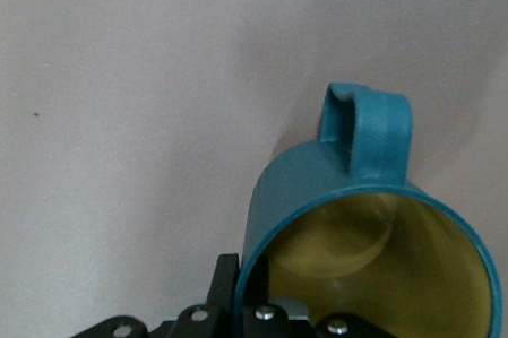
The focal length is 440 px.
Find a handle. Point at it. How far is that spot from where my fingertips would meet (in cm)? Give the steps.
Where the fingertips would meet: pixel (244, 276), depth ≈ 16.4 cm
Handle: pixel (369, 121), depth ≈ 12.5 cm
Ahead = object depth - fingertip depth = 12.5 - 16.4 = -3.9 cm
Right of the fingertips ≈ 3.8 cm
Down from the fingertips ≈ -5.8 cm
Total distance = sqrt(ahead^2 + right^2 + down^2) = sqrt((-3.9)^2 + 3.8^2 + (-5.8)^2) = 8.0 cm
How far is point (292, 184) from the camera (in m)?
0.15
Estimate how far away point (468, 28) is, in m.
0.22
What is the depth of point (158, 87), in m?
0.23
